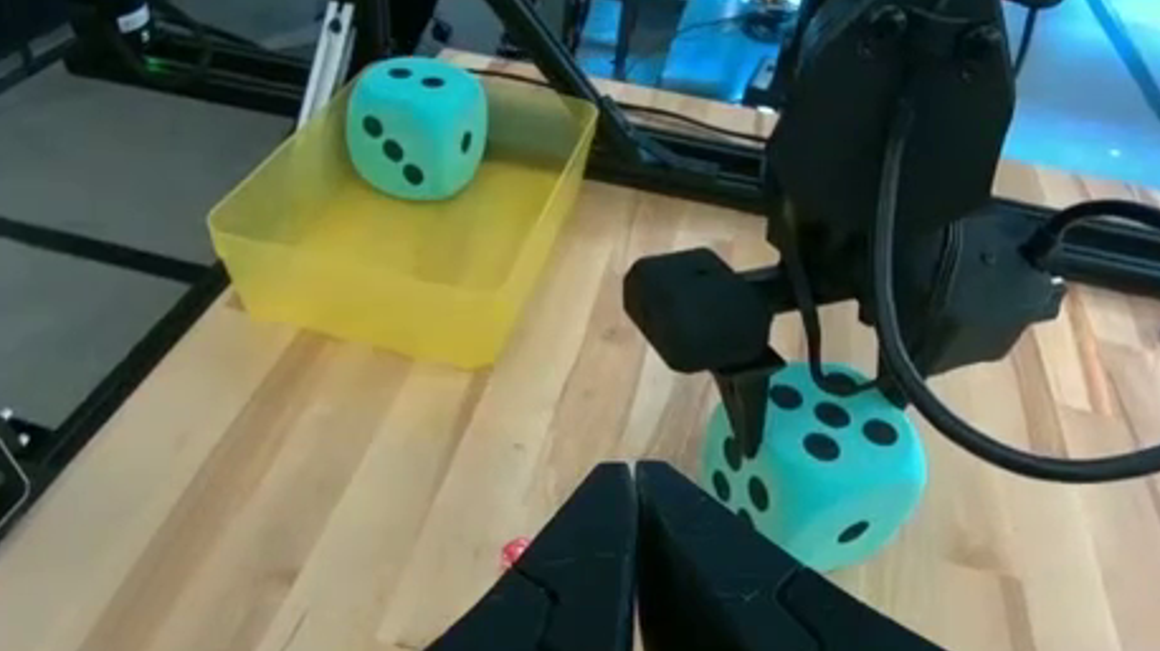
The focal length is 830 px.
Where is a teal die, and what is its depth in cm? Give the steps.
Location: (419, 115)
Edges: (348, 127), (487, 127)
Span in the image = 487 - 348 = 139 px
True span ≈ 10.2 cm
Distance from the camera = focal length × true span / span in the image = 830 × 10.2 / 139 = 60.9 cm
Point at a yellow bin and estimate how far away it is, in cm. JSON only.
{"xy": [348, 287], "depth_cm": 47.4}
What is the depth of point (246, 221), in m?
0.518
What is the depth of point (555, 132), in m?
0.657
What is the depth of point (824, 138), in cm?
23.8
